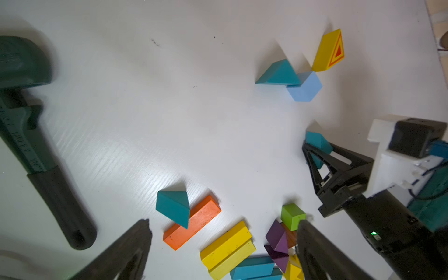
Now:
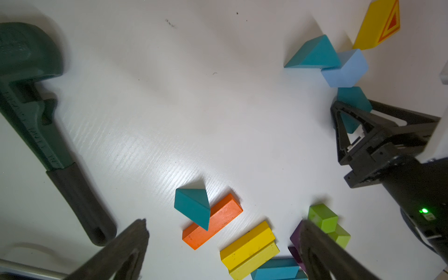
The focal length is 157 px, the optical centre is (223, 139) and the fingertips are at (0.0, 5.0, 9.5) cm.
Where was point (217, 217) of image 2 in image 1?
[197, 217]
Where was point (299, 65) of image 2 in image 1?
[267, 82]
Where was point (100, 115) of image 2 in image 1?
[86, 121]
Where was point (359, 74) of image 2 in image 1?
[315, 91]
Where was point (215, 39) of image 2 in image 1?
[196, 57]
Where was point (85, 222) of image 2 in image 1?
[65, 225]
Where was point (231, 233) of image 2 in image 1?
[210, 234]
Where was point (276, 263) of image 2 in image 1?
[253, 261]
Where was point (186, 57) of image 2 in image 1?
[170, 71]
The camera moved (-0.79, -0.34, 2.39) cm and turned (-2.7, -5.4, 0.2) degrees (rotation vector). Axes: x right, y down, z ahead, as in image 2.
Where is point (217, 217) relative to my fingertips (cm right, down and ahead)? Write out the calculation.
Same point in image 1: (197, 217)
Lens distortion: small
Corrected for the turn = (197, 217) rotated by (2.7, 5.4, -0.2) degrees = (213, 207)
Parallax in y = 207 - 217 = -10 px
Pixels from centre = 207 - 139 = 68 px
Depth = (focal length * move down - pixels from centre * move ahead) / parallax = (157 * (-0.34) - 68 * 2.39) / (-10) = (-53.38 - 162.52) / (-10) = -215.9 / (-10) = 21.6 cm
Right of the camera ~ -0.8 cm
Down from the camera ~ 10.1 cm
From the fingertips = (right, down, depth) - fingertips = (-0.8, 10.1, 21.6) - (0.0, 5.0, 9.5) = (-0.8, 5.1, 12.1) cm
Would the fingertips close on that exact spot? no
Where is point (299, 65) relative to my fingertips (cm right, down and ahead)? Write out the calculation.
Same point in image 1: (267, 82)
Lens distortion: small
Corrected for the turn = (267, 82) rotated by (2.7, 5.4, -0.2) degrees = (284, 71)
Parallax in x = 284 - 299 = -15 px
Pixels from centre = 284 - 223 = 61 px
Depth = (focal length * move right - pixels from centre * move ahead) / parallax = (157 * (-0.79) - 61 * 2.39) / (-15) = (-124.03 - 145.79) / (-15) = -269.82 / (-15) = 18.0 cm
Right of the camera ~ 8.7 cm
Down from the camera ~ -7.9 cm
From the fingertips = (right, down, depth) - fingertips = (8.7, -7.9, 18.0) - (0.0, 5.0, 9.5) = (8.7, -12.9, 8.5) cm
Would the fingertips close on that exact spot? no
